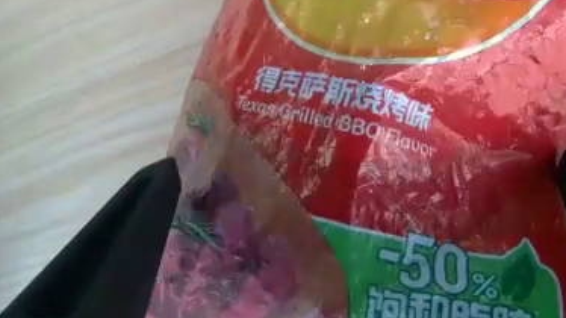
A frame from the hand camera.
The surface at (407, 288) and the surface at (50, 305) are 6.7 centimetres apart.
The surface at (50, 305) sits 8.3 centimetres from the camera.
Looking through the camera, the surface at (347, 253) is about 10.5 centimetres away.
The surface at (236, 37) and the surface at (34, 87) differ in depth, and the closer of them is the surface at (236, 37).
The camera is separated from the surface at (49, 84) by 27.6 centimetres.
